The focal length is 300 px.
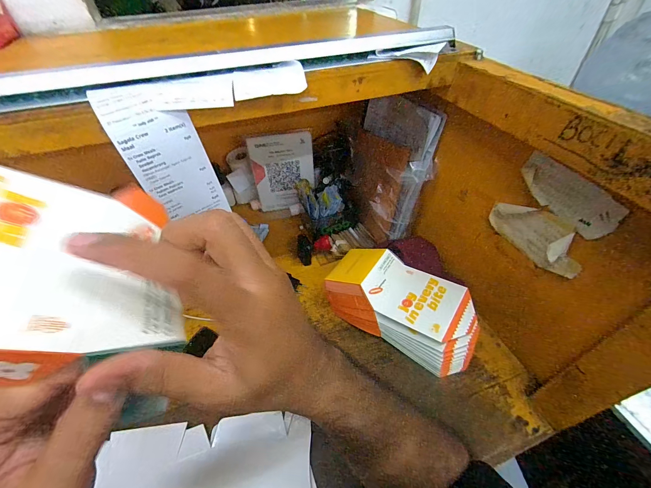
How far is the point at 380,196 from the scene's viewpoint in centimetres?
60.7

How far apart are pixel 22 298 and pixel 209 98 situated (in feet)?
0.828

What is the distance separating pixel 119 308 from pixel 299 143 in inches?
22.72

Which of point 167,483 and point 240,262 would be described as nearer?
point 240,262

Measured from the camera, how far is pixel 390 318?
0.468m

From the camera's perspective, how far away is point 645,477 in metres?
0.460

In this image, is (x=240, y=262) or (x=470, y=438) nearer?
(x=240, y=262)

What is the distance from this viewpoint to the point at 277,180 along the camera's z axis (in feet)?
2.372

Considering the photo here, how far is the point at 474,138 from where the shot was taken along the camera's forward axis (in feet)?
1.602

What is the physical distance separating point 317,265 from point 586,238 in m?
0.443

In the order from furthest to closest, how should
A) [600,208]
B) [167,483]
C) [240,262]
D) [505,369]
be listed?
[505,369], [167,483], [600,208], [240,262]

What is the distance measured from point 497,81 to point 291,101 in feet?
0.819

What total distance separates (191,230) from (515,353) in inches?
20.98

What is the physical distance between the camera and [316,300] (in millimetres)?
594

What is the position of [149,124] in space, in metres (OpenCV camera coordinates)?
(-0.182, -0.124, 0.307)

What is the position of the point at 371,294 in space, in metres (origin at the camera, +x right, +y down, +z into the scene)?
(0.074, 0.081, 0.476)

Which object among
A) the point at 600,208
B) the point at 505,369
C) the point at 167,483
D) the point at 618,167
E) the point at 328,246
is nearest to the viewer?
the point at 618,167

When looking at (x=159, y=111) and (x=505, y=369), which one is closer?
(x=159, y=111)

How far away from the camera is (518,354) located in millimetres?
477

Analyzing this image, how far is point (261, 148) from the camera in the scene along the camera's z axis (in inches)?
26.00

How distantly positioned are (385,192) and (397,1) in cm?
49.4

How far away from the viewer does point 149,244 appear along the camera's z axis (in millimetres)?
139

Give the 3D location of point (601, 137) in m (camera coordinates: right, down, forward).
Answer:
(0.255, -0.098, 0.275)
